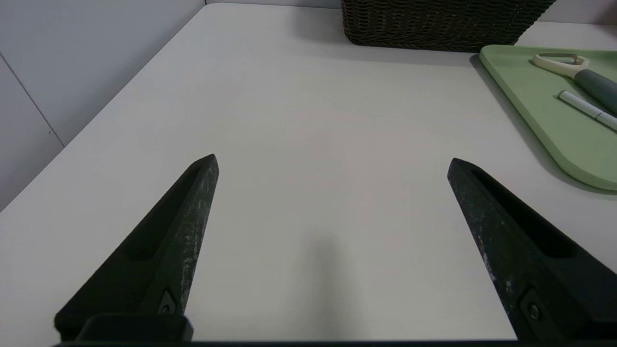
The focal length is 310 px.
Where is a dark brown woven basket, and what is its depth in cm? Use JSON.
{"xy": [457, 25], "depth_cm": 40.2}
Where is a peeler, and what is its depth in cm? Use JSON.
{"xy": [598, 86], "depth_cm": 34.2}
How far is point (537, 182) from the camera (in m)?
0.252
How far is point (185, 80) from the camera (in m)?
0.353
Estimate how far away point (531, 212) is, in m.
0.088
